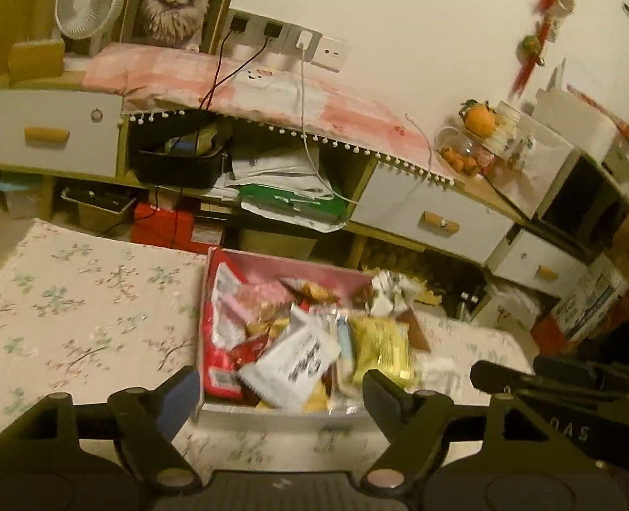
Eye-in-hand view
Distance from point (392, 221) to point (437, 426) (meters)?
around 0.806 m
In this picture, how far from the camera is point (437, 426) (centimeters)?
around 7.7 cm
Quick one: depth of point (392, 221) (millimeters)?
around 857 mm
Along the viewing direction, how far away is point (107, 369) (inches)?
around 10.2 in
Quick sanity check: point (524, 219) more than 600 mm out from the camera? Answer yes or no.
yes
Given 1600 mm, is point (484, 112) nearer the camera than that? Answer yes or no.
yes
